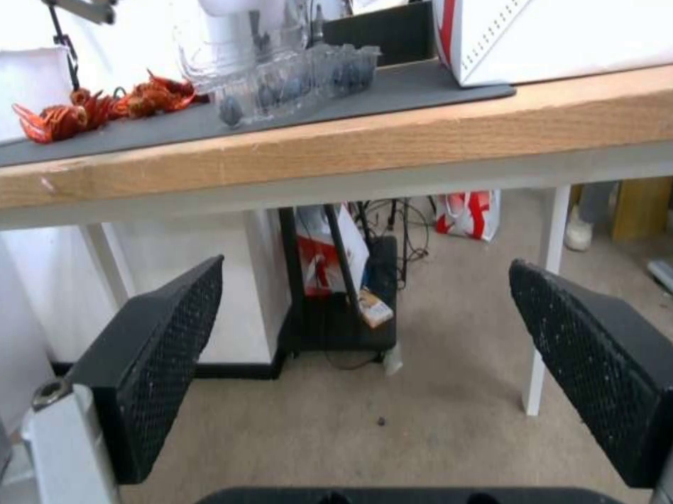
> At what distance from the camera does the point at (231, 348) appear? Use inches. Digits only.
48.5
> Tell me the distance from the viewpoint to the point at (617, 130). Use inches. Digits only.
7.6
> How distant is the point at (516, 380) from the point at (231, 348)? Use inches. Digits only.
37.7
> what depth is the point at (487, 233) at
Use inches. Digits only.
70.4
